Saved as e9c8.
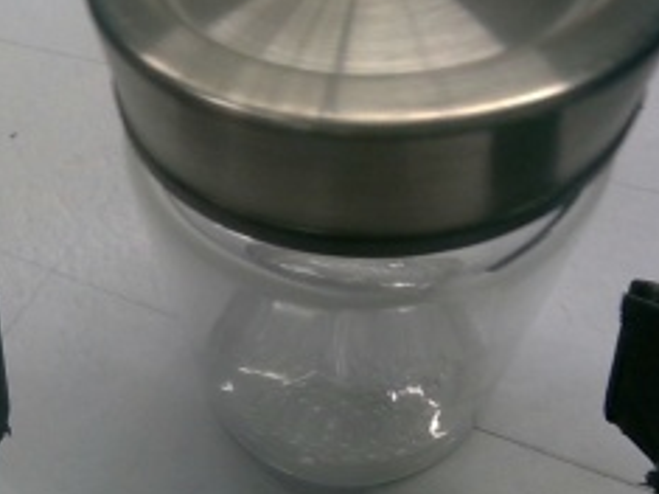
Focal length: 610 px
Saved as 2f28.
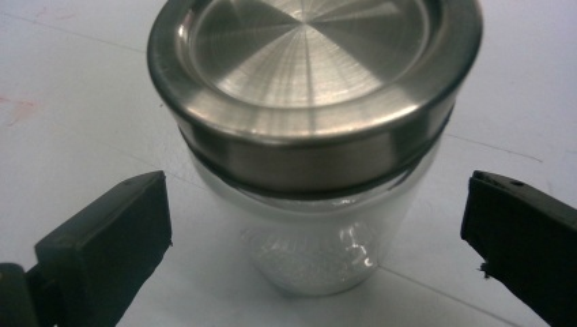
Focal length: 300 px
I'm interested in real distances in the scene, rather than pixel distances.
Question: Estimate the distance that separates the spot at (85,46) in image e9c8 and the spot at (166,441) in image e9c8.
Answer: 6.8 inches

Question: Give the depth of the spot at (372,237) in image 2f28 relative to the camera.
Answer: 5.8 inches

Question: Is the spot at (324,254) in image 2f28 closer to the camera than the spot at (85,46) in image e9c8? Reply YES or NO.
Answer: YES

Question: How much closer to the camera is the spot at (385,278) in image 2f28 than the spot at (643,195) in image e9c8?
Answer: 2.4 inches

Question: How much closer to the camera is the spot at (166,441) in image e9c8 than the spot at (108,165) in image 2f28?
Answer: 1.7 inches

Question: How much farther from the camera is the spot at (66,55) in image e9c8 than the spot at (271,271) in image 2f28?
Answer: 3.8 inches

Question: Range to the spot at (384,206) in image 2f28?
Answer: 6.2 inches

